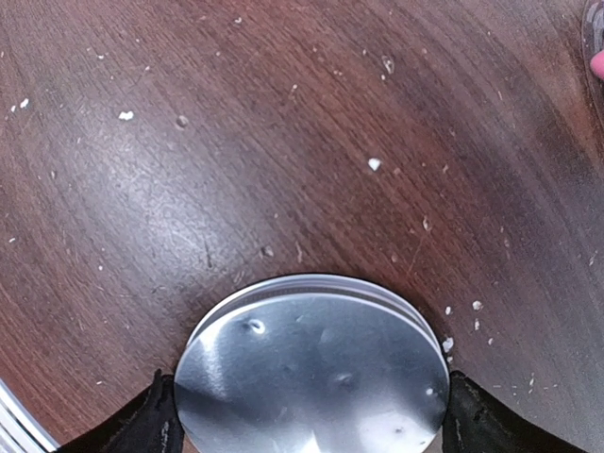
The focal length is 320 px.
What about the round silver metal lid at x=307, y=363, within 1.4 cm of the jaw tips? no
